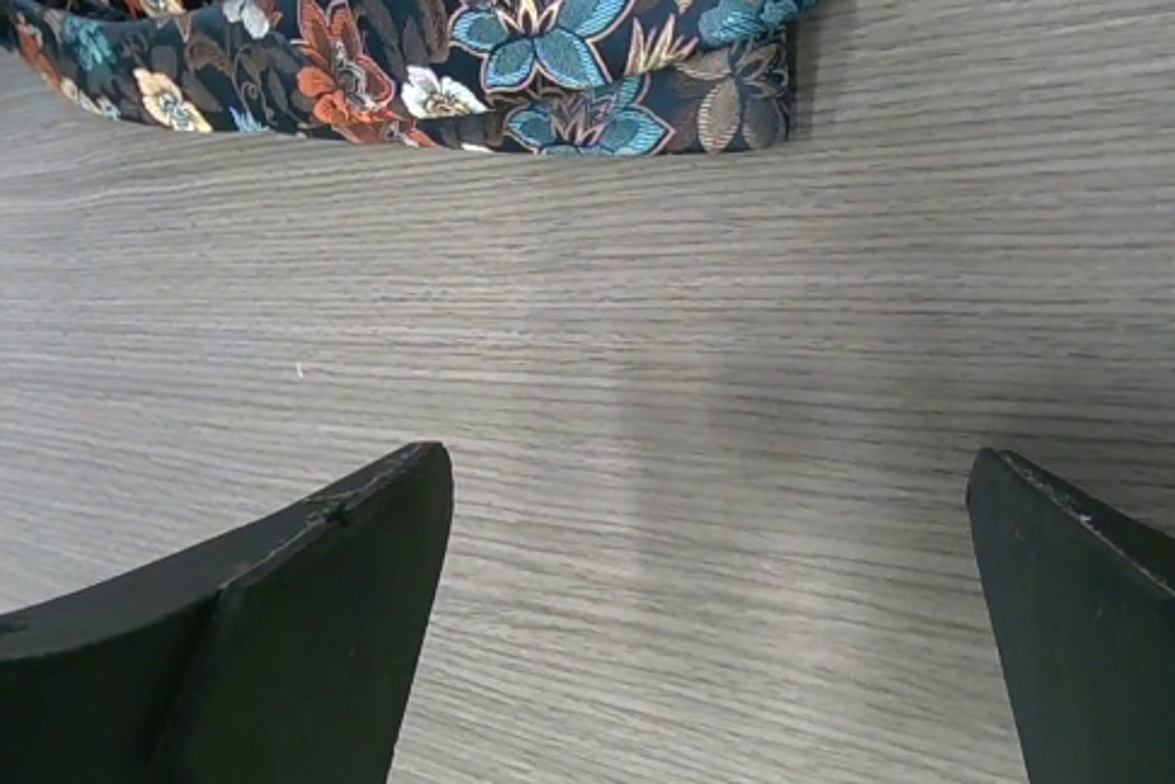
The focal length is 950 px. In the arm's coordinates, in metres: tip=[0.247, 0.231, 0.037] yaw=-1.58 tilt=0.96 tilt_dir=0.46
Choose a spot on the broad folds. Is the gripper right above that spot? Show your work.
Broad folds: pixel (528, 1)
Going straight down, the gripper lands at: (788, 455)
Gap right in the image ≈ -0.032 m
Gap up in the image ≈ 0.077 m
Image right, in the arm's axes = (cos(yaw), sin(yaw)) = (cos(-1.58), sin(-1.58)) = (-0.009, -1.000)
Image up, in the arm's axes = (-sin(yaw), cos(yaw)) = (1.000, -0.009)
Move = gap right * image right + gap up * image up = -0.032 * (-0.009, -1.000) + 0.077 * (1.000, -0.009) = (0.077, 0.031) m
Target = tip + move = (0.247, 0.231) + (0.077, 0.031) = (0.324, 0.262) m
Distance to move = sqrt(0.077^2 + 0.031^2) = 0.083 m
Lined up (within 0.02 m)? 0.083 >= 0.02, so no
